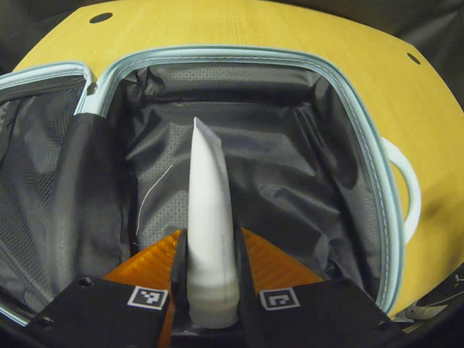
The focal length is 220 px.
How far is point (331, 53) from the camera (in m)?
0.327
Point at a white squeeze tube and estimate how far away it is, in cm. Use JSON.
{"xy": [213, 285], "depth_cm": 8.5}
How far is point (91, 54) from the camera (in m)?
0.289
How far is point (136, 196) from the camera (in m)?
0.175
